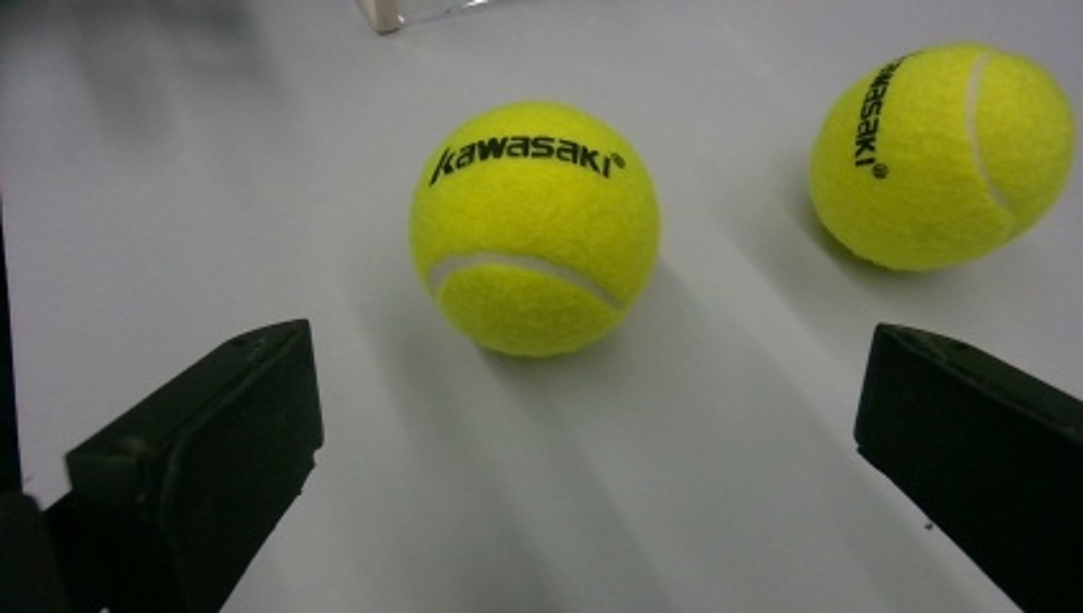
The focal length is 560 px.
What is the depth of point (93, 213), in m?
0.19
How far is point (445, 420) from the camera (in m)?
0.16
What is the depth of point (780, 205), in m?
0.20
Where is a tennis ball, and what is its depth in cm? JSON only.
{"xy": [941, 164], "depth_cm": 14.7}
